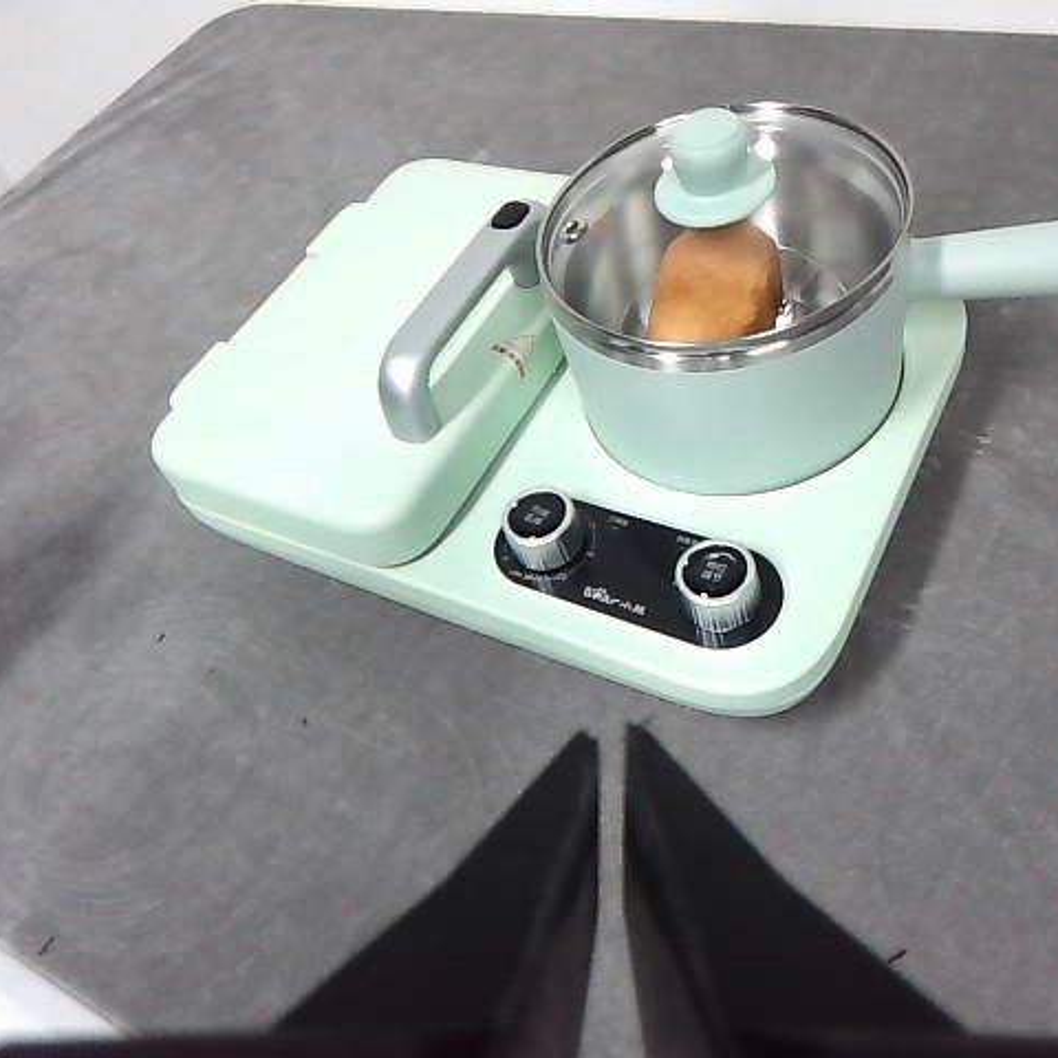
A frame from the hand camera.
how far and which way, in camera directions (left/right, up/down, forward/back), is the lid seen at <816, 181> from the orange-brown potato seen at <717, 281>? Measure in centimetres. 4.6 right, 4.9 up and 2.7 forward
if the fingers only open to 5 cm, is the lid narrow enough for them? no
